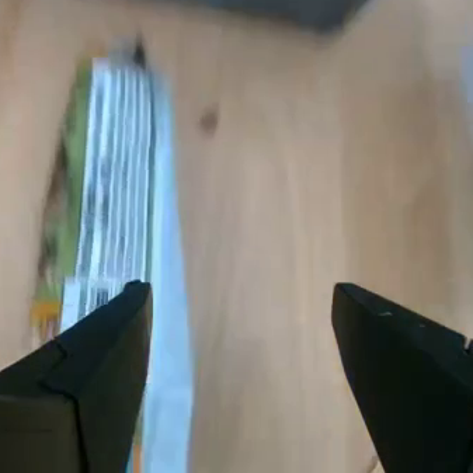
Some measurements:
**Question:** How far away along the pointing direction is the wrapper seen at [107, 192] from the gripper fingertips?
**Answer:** 4.0cm in the pointing direction.

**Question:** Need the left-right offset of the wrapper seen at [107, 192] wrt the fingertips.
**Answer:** 4.0cm left, more or less.

